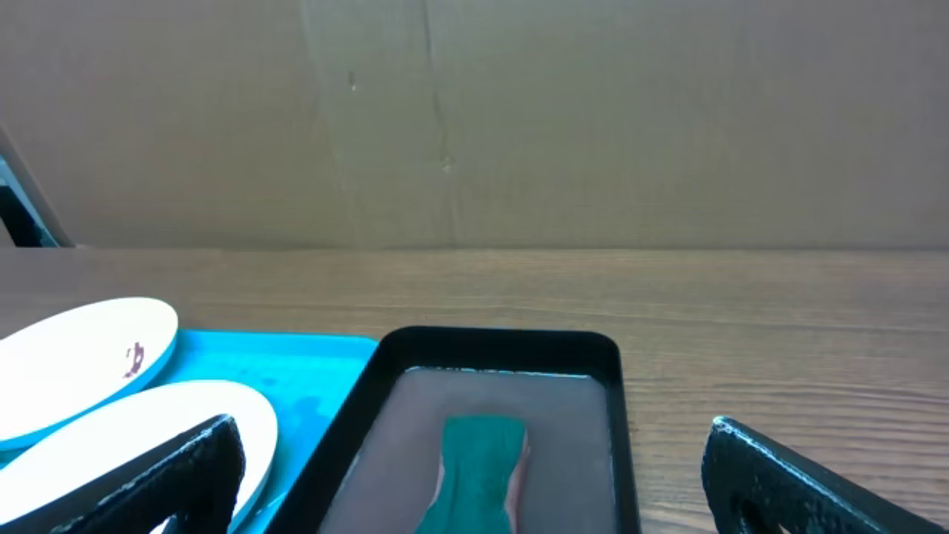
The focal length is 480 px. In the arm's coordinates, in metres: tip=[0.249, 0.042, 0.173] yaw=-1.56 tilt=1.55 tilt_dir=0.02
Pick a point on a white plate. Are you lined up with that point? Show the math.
White plate: pixel (116, 432)
Spot straight below the gripper: below the picture
Error right in the picture: about -0.286 m
Error up in the picture: about 0.196 m
Picture right, in the arm's axes = (cos(yaw), sin(yaw)) = (cos(-1.56), sin(-1.56)) = (0.011, -1.000)
Picture up, in the arm's axes = (-sin(yaw), cos(yaw)) = (1.000, 0.011)
Move = error right * picture right + error up * picture up = -0.286 * (0.011, -1.000) + 0.196 * (1.000, 0.011) = (0.193, 0.288) m
Goal = tip + move = (0.249, 0.042) + (0.193, 0.288) = (0.442, 0.330) m
Distance to move = sqrt(0.193^2 + 0.288^2) = 0.347 m
Lined up (within 0.02 m)? 0.347 >= 0.02, so no
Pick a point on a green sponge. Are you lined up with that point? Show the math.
Green sponge: pixel (482, 438)
Spot straight below the gripper: below the picture
Error right in the picture: about -0.007 m
Error up in the picture: about 0.153 m
Picture right, in the arm's axes = (cos(yaw), sin(yaw)) = (cos(-1.56), sin(-1.56)) = (0.011, -1.000)
Picture up, in the arm's axes = (-sin(yaw), cos(yaw)) = (1.000, 0.011)
Move = error right * picture right + error up * picture up = -0.007 * (0.011, -1.000) + 0.153 * (1.000, 0.011) = (0.153, 0.009) m
Goal = tip + move = (0.249, 0.042) + (0.153, 0.009) = (0.402, 0.051) m
Distance to move = sqrt(0.153^2 + 0.009^2) = 0.153 m
Lined up (within 0.02 m)? 0.153 >= 0.02, so no
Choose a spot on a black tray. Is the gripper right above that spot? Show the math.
Black tray: pixel (555, 353)
Spot straight below the gripper: below the picture
Error right in the picture: about 0.052 m
Error up in the picture: about 0.245 m
Picture right, in the arm's axes = (cos(yaw), sin(yaw)) = (cos(-1.56), sin(-1.56)) = (0.011, -1.000)
Picture up, in the arm's axes = (-sin(yaw), cos(yaw)) = (1.000, 0.011)
Move = error right * picture right + error up * picture up = 0.052 * (0.011, -1.000) + 0.245 * (1.000, 0.011) = (0.246, -0.049) m
Goal = tip + move = (0.249, 0.042) + (0.246, -0.049) = (0.495, -0.007) m
Distance to move = sqrt(0.246^2 + (-0.049)^2) = 0.251 m
Lined up (within 0.02 m)? 0.251 >= 0.02, so no
